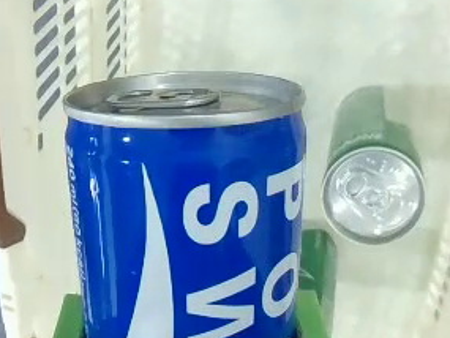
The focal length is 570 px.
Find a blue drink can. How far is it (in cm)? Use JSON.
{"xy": [183, 160], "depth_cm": 9.9}
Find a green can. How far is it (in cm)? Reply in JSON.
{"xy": [373, 185], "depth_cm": 26.3}
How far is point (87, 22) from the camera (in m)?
0.32
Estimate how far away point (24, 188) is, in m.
0.28
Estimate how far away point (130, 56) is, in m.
0.40
